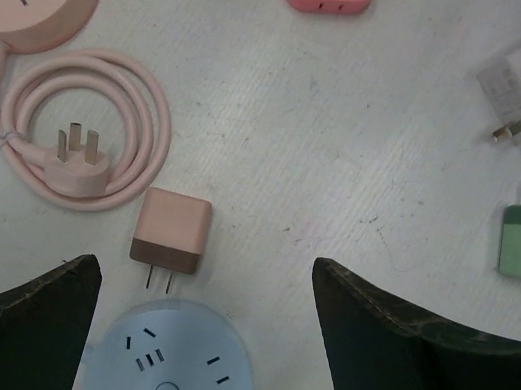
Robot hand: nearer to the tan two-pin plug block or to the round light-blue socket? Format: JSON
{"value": "tan two-pin plug block"}

